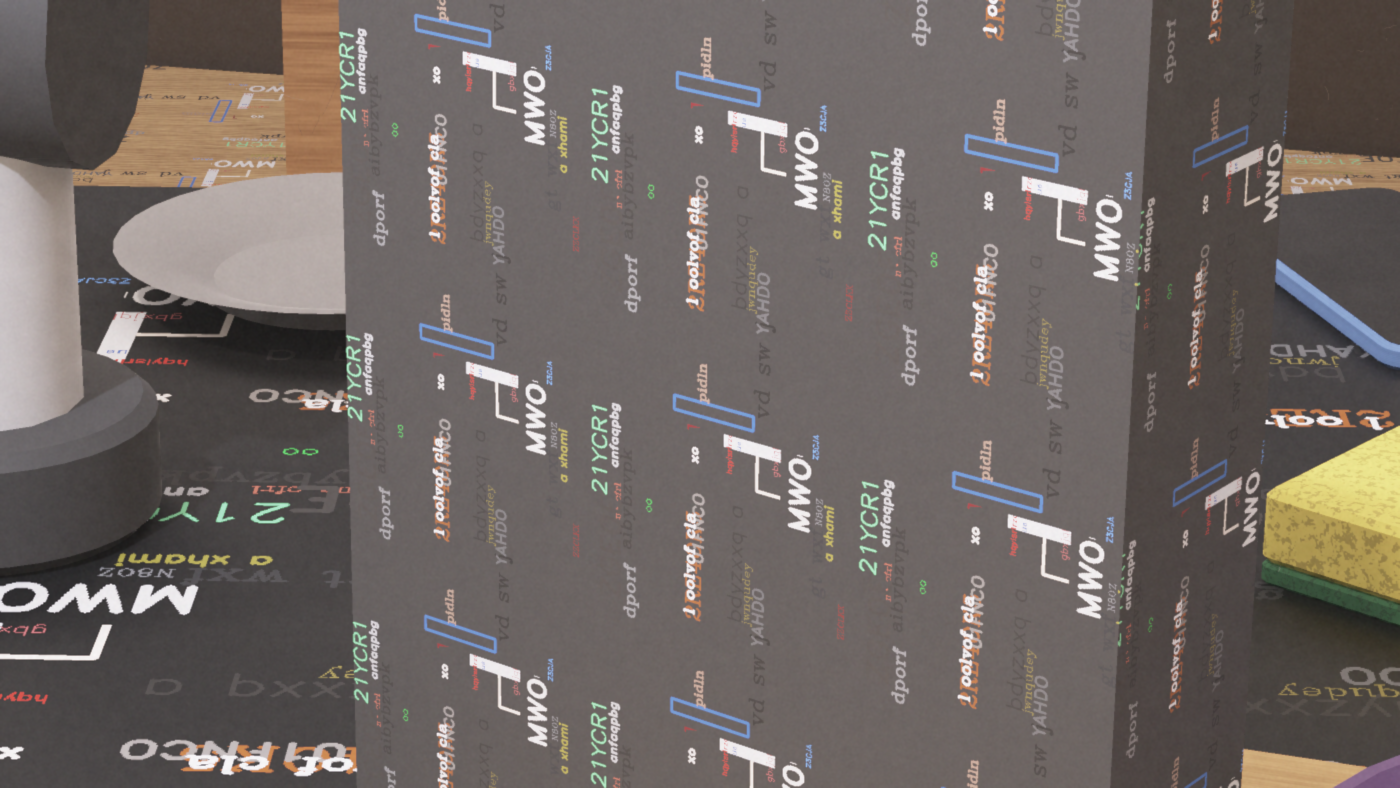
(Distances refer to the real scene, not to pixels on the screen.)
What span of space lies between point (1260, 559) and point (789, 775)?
0.314 metres

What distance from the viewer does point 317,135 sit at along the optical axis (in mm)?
3266

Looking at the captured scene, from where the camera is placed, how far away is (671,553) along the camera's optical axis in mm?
769

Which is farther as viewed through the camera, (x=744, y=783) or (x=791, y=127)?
(x=744, y=783)

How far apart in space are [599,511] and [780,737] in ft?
0.194

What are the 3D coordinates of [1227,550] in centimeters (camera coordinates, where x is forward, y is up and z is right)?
(73.6, -3.0, 10.1)

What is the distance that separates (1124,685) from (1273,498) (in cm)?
31.8

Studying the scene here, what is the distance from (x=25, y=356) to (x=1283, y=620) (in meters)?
0.342

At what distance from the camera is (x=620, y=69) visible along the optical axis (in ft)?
2.432

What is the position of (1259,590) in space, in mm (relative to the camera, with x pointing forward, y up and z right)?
(1027, -53, 150)

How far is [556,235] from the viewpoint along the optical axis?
0.763 m

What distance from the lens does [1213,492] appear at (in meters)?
0.725

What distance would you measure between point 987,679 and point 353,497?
161 millimetres

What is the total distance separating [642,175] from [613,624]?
0.098m

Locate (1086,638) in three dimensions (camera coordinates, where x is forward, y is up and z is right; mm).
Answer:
(711, -45, 72)

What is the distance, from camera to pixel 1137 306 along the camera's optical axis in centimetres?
68.4

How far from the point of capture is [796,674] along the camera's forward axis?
75.7 centimetres

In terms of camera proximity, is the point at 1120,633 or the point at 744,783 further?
the point at 744,783

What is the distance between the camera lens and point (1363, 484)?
102.7cm

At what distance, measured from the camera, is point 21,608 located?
1008 millimetres
